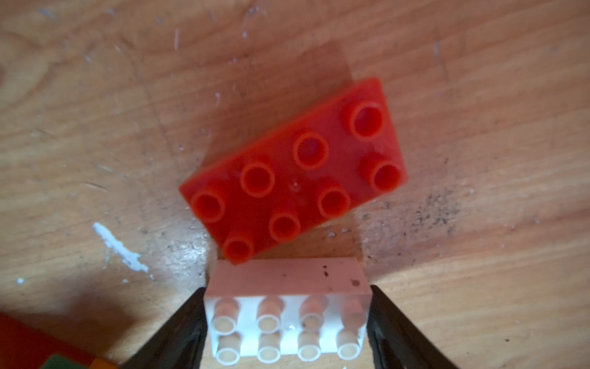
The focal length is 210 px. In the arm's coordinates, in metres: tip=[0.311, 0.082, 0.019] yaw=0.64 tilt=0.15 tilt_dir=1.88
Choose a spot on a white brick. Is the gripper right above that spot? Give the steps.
White brick: at (287, 326)
Spot straight below the gripper: (290, 298)
Gap right in the picture ~ -0.003 m
Gap up in the picture ~ 0.000 m
Picture right, in the arm's axes = (cos(yaw), sin(yaw)) = (cos(0.64), sin(0.64)) = (0.802, 0.597)
Picture up, in the arm's axes = (-sin(yaw), cos(yaw)) = (-0.597, 0.802)
Move = gap right * picture right + gap up * picture up = -0.003 * (0.802, 0.597) + 0.000 * (-0.597, 0.802) = (-0.002, -0.002) m
Target = tip + move = (0.311, 0.082) + (-0.002, -0.002) = (0.309, 0.080) m
Distance to move = sqrt((-0.002)**2 + (-0.002)**2) = 0.003 m
Lined up (within 0.02 m)? 0.003 < 0.02, so yes
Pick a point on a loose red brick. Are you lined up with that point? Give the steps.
Loose red brick: at (294, 172)
Spot straight below the gripper: (290, 298)
Gap right in the picture ~ 0.000 m
Gap up in the picture ~ 0.061 m
Picture right, in the arm's axes = (cos(yaw), sin(yaw)) = (cos(0.64), sin(0.64)) = (0.802, 0.597)
Picture up, in the arm's axes = (-sin(yaw), cos(yaw)) = (-0.597, 0.802)
Move = gap right * picture right + gap up * picture up = 0.000 * (0.802, 0.597) + 0.061 * (-0.597, 0.802) = (-0.036, 0.049) m
Target = tip + move = (0.311, 0.082) + (-0.036, 0.049) = (0.275, 0.131) m
Distance to move = sqrt((-0.036)**2 + 0.049**2) = 0.061 m
Lined up (within 0.02 m)? 0.061 >= 0.02, so no
